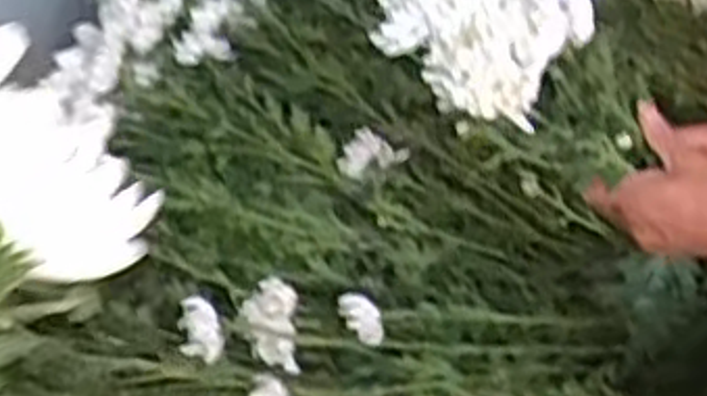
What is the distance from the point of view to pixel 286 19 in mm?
1298

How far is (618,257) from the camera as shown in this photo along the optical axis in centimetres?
80.6

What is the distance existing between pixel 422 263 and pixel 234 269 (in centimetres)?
18.8

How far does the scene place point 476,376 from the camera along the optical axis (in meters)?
1.034

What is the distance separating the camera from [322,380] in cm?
100.3

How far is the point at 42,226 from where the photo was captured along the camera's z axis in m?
0.242

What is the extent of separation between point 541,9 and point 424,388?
1.449 ft

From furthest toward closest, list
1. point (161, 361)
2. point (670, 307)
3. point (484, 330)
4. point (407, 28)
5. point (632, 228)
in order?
point (484, 330)
point (161, 361)
point (670, 307)
point (632, 228)
point (407, 28)

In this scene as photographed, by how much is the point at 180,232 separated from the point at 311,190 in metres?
0.146

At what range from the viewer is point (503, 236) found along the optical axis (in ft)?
3.940

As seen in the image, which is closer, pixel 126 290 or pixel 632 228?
pixel 632 228

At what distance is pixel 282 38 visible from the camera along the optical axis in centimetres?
128.5

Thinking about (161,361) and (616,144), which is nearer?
(616,144)

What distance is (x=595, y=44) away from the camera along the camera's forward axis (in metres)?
0.717

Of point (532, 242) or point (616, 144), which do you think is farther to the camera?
point (532, 242)

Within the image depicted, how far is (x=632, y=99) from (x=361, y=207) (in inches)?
18.47

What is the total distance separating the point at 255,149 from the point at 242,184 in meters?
0.043

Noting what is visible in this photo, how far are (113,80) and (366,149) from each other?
0.826 feet

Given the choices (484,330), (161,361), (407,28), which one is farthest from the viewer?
(484,330)

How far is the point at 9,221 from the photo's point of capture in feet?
0.781

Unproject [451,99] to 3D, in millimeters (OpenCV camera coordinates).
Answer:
(56, -56, 672)

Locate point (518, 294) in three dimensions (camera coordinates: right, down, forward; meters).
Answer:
(0.163, 0.096, 1.161)

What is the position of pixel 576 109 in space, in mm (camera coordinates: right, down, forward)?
(135, -54, 712)
